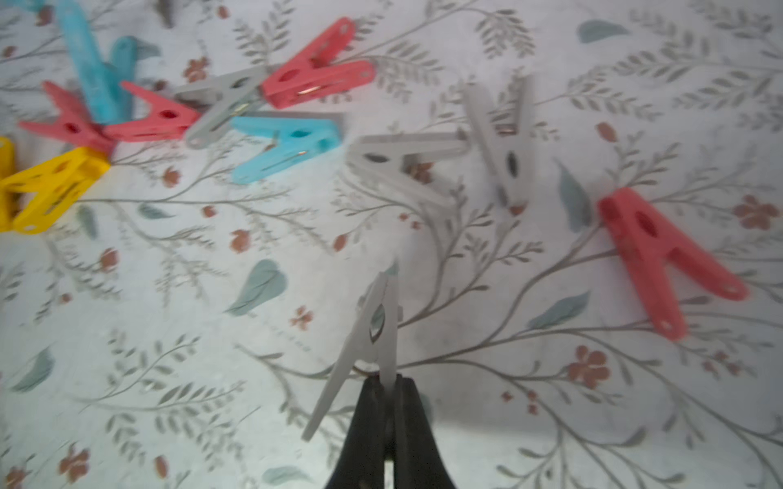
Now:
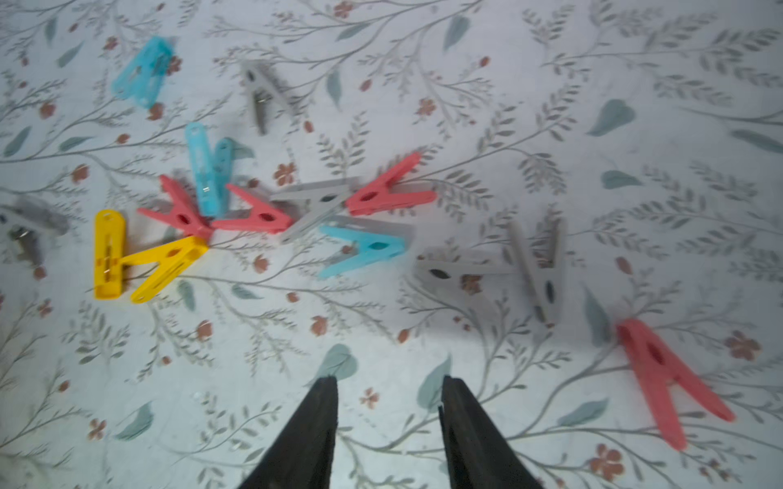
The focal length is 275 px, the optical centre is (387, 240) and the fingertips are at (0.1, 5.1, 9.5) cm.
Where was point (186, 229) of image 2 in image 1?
[75, 139]
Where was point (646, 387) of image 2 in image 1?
[636, 271]
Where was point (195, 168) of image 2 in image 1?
[77, 62]
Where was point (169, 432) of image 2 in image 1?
[71, 379]
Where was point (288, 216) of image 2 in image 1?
[194, 111]
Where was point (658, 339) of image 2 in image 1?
[650, 208]
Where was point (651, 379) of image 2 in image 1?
[643, 258]
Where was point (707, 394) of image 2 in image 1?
[714, 268]
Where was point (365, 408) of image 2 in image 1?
[297, 330]
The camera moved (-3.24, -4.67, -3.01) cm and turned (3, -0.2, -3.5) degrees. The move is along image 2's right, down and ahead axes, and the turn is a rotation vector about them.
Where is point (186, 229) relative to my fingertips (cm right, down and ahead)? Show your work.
Same point in image 1: (75, 139)
Lens distortion: small
Without the rotation = (75, 139) rotated by (-3, 0.2, 3.5) degrees = (89, 137)
Disparity in x = 89 - 186 = -97 px
Pixels from centre = 89 - 387 = -298 px
Depth = (focal length * move right - pixels from centre * move ahead) / disparity = (275 * (-3.24) - (-298) * (-3.01)) / (-97) = (-891 - 896.98) / (-97) = -1787.98 / (-97) = 18.4 cm
Right of the camera = (x - centre x) * depth / focal length = (186 - 387) * 18.4 / 275 = -13.4 cm
Down from the camera = (y - centre y) * depth / focal length = (229 - 240) * 18.4 / 275 = -0.7 cm
Offset = (right, down, depth) - fingertips = (-13.4, -0.7, 18.4) - (0.1, 5.1, 9.5) = (-13.5, -5.8, 8.9) cm
If I closed now, would that point be between the fingertips? no
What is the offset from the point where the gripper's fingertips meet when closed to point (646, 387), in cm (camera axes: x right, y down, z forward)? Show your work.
Same point in image 1: (636, 271)
Lens distortion: small, but non-square pixels can throw off triangulation
Estimated depth: about 14.0 cm
Right of the camera: about 13.3 cm
Down from the camera: about 7.0 cm
Offset = (right, down, depth) - fingertips = (13.3, 7.0, 14.0) - (0.1, 5.1, 9.5) = (13.2, 1.9, 4.5) cm
If I closed now, would that point be between the fingertips? no
